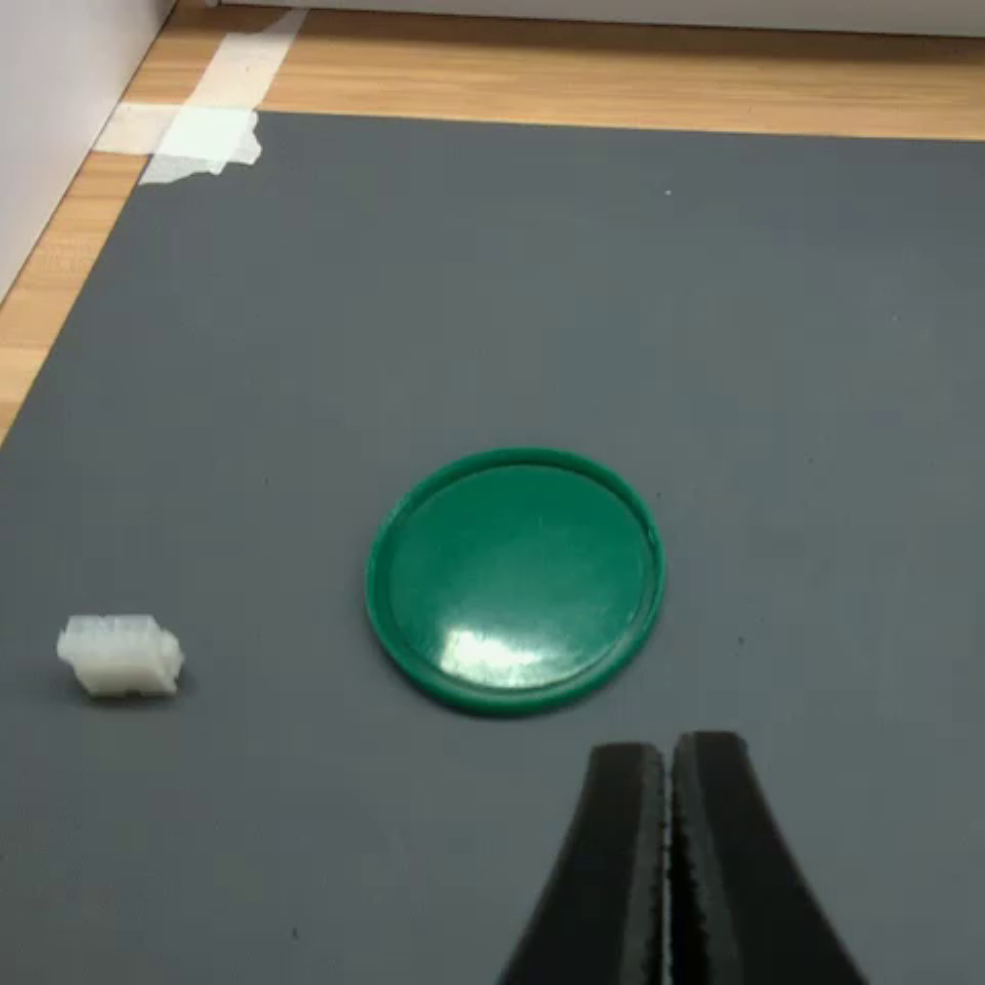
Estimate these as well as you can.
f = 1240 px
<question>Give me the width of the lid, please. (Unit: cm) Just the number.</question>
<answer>8</answer>
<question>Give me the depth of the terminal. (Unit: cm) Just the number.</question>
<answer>33</answer>
